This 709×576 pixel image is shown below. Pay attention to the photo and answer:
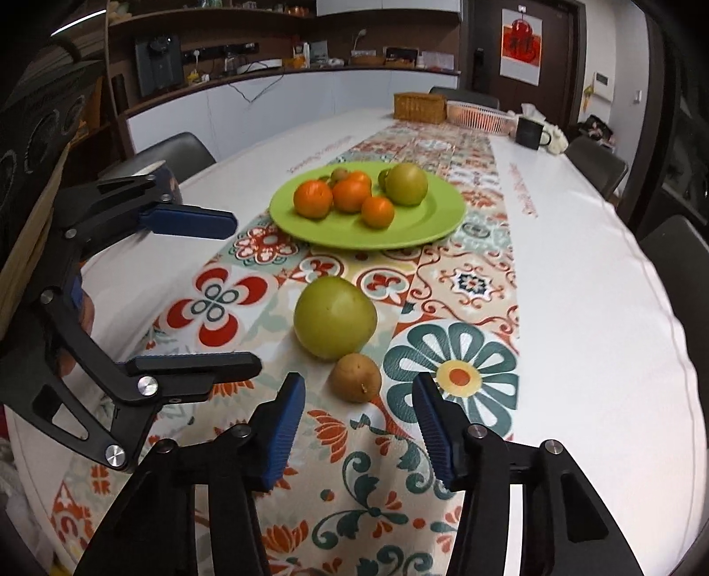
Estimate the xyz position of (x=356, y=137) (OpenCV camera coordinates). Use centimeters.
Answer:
(-0.4, -39.5, 55.6)

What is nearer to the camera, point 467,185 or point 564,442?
point 564,442

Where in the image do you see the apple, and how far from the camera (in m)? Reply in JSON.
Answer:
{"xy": [335, 317], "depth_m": 0.145}

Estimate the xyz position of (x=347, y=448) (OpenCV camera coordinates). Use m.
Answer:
(-0.006, 0.077, 0.133)

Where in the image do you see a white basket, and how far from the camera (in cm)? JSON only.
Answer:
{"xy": [477, 116], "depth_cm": 65.9}

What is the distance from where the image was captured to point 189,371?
0.084m

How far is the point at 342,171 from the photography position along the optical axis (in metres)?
0.315

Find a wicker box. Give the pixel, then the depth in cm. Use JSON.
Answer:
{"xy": [419, 107], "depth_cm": 69.2}

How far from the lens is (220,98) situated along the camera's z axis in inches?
32.08

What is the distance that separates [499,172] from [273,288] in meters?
0.451

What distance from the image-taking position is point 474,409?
0.474ft

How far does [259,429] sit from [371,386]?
74mm

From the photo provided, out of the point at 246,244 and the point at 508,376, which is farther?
the point at 246,244

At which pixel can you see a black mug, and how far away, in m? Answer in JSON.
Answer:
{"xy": [530, 133], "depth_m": 0.584}

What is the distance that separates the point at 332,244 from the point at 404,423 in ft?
0.483

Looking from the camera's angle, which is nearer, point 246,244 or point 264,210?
point 246,244

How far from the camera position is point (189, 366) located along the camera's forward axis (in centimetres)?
8.3

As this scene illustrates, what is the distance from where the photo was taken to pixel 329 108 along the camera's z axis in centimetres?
159.4

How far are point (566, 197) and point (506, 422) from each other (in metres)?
0.469

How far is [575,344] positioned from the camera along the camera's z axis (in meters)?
0.169

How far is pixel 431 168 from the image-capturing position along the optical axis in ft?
1.317
